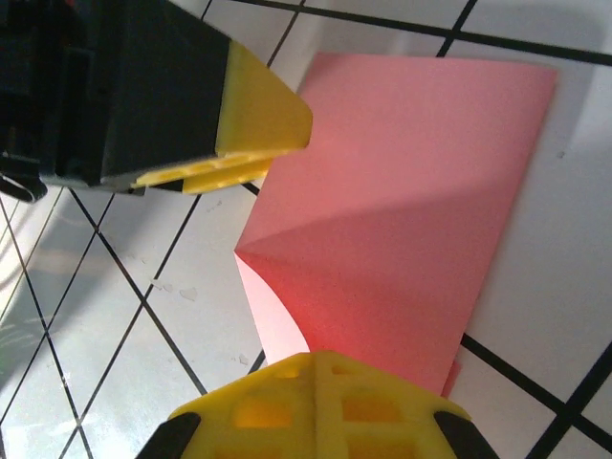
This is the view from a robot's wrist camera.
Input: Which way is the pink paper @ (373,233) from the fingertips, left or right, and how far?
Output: Right by 25 mm.
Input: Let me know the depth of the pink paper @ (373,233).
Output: 151 mm.
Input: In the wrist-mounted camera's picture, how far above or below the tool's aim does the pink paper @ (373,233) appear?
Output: Up by 5 mm.
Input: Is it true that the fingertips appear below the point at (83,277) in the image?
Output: Yes.
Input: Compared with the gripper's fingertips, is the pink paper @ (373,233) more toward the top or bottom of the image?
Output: Top.
